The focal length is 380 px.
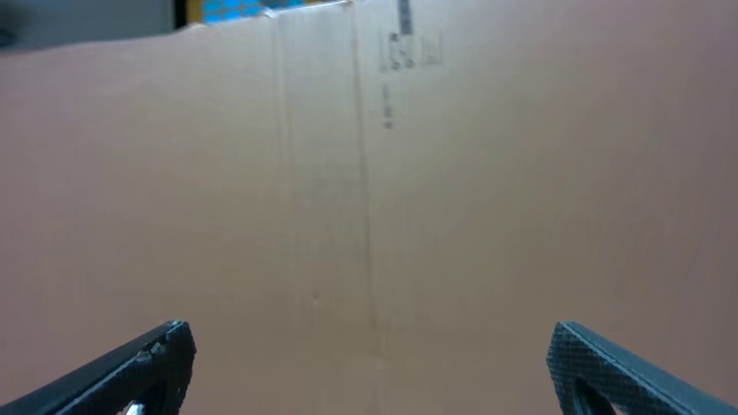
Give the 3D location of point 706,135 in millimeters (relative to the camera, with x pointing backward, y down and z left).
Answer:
(-561, -107, -515)

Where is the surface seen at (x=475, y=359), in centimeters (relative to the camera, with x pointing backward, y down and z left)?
(-60.9, 25.0, -18.0)

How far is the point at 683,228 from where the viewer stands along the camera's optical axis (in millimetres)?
562

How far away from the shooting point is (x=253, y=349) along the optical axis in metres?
0.675

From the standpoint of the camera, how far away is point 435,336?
0.620 metres

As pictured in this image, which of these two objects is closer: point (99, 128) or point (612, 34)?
point (612, 34)

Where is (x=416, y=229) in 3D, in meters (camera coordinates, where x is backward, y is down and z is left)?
(-0.630, 0.040, -0.086)

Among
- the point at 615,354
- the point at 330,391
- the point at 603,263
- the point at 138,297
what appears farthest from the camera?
the point at 138,297

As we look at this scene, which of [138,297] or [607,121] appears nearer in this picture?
[607,121]

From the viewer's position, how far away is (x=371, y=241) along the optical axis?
0.642 m

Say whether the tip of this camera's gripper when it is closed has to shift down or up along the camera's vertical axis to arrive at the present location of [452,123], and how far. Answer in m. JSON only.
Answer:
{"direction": "up", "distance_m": 0.173}

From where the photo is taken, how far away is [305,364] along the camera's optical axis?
2.156 ft

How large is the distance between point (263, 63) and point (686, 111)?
2.299 feet

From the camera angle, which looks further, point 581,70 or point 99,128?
point 99,128

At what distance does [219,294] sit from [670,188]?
0.770 meters

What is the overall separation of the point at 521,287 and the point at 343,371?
332mm

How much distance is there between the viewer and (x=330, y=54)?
669 mm

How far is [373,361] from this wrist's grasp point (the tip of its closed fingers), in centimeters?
58.9

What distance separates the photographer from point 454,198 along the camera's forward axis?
0.622 meters

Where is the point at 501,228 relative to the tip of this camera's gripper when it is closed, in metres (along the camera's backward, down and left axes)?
(-0.513, 0.002, -0.220)

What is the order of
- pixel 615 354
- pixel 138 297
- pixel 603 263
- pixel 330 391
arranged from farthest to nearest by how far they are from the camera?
pixel 138 297 > pixel 330 391 > pixel 603 263 > pixel 615 354

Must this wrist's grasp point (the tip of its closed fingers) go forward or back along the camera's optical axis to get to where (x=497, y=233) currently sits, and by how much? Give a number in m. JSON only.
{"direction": "forward", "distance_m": 0.514}

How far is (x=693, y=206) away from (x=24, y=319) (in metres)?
1.244

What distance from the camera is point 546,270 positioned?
59.4 cm

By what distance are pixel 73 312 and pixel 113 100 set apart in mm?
436

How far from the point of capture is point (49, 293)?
0.759 m

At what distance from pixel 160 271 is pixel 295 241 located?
27.8 cm
